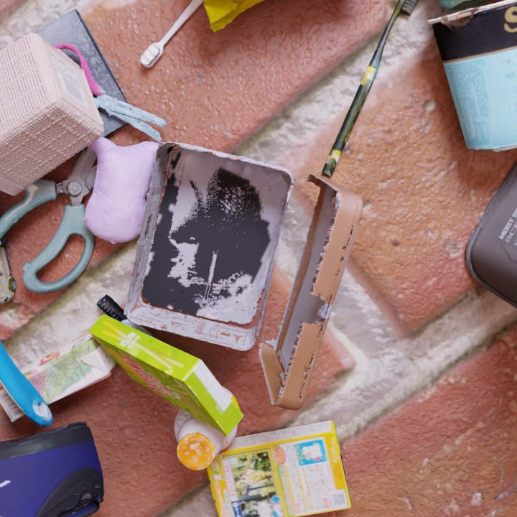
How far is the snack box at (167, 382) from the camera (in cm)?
61.5
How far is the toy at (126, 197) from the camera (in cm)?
64.8
